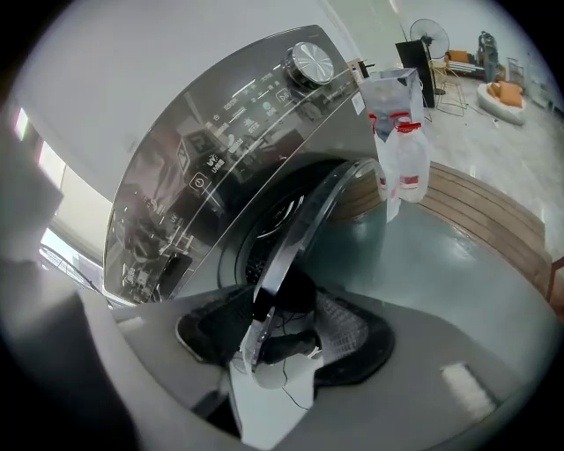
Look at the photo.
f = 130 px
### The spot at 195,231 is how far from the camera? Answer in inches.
5.8 in

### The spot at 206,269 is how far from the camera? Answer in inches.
7.2 in

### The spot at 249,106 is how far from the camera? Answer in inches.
4.4 in

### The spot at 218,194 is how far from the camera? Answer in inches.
5.5 in

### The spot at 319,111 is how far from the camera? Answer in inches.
5.9 in

